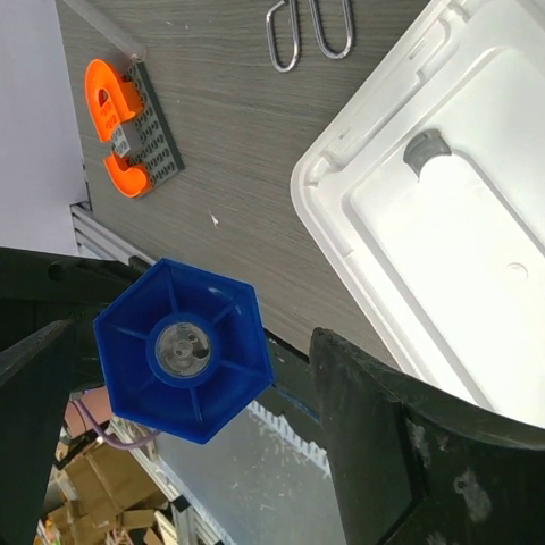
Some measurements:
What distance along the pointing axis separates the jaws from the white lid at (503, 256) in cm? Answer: 11.1
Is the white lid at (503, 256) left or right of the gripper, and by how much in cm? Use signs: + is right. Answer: 18.3
